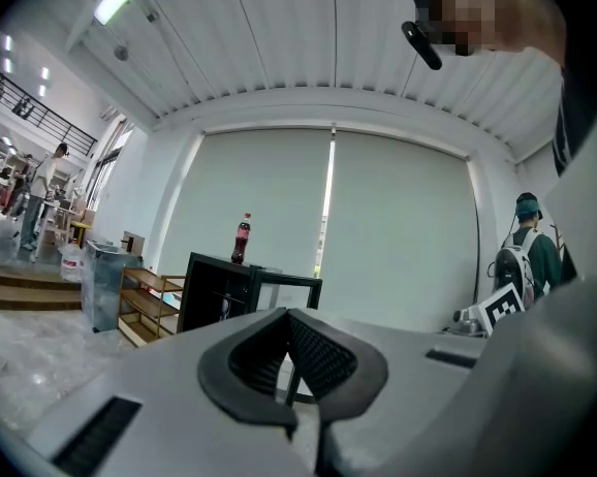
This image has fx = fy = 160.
The Euclidean distance from the drink bottle at x=242, y=240 to the point at x=340, y=139 measures 1.6 m.
Of the drink bottle at x=242, y=240 and the point at x=275, y=103, the camera is farther from the point at x=275, y=103.
The point at x=300, y=230 lies at roughly 1.4 m from the camera.
From the camera's viewpoint, the farther of the point at x=226, y=193 and the point at x=169, y=277 is the point at x=226, y=193.
The camera depth at the point at x=408, y=139 is 1.5 m.
